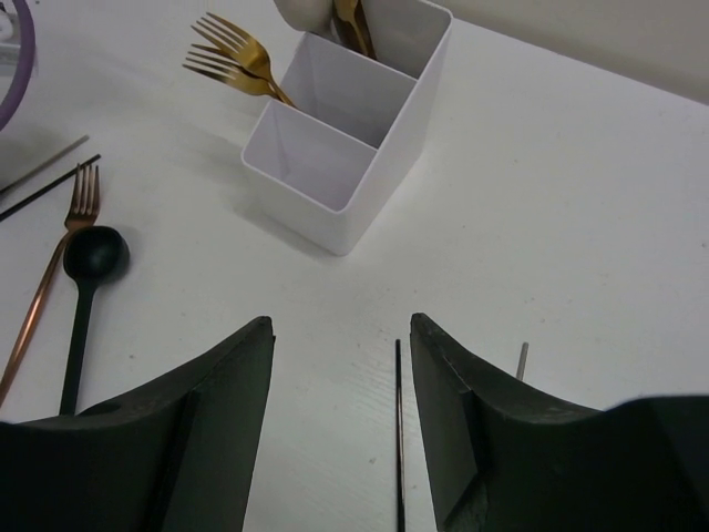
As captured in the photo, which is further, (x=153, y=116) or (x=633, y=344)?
(x=153, y=116)

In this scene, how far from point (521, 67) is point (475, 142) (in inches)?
4.70

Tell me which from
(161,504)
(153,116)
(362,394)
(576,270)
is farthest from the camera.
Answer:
(153,116)

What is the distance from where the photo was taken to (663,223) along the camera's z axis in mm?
381

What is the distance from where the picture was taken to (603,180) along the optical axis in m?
0.40

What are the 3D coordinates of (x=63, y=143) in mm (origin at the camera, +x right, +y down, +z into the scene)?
(-283, -121, 418)

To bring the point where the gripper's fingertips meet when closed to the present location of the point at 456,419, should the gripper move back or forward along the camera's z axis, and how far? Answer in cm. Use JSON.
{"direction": "back", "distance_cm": 7.0}

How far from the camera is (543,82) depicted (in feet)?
1.48

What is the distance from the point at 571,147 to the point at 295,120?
10.54 inches

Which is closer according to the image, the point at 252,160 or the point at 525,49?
the point at 252,160

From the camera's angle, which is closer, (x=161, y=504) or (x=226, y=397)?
(x=161, y=504)

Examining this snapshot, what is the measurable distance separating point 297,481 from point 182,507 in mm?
247

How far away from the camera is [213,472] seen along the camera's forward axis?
0.09 meters

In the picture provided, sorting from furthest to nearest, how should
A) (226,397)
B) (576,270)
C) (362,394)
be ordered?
(576,270)
(362,394)
(226,397)

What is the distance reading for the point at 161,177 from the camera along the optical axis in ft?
1.32

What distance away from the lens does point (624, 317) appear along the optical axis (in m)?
0.34

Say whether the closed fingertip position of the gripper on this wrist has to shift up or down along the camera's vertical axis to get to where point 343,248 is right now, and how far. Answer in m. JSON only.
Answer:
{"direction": "up", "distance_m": 0.035}

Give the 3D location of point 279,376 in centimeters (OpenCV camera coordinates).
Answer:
(-5.7, 8.0, 32.5)

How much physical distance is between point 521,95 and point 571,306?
0.23 meters

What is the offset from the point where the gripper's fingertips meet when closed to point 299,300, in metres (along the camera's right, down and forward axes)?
(-0.040, 0.006, 0.201)

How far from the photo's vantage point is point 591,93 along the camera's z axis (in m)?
0.45

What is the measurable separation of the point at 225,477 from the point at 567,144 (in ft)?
1.41

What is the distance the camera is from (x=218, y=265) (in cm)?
36.3

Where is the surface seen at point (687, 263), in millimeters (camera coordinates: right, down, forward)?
(279, -5, 365)

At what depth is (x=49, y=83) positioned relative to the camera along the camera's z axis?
0.45m

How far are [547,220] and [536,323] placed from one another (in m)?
0.10

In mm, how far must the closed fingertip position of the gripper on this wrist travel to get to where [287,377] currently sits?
191
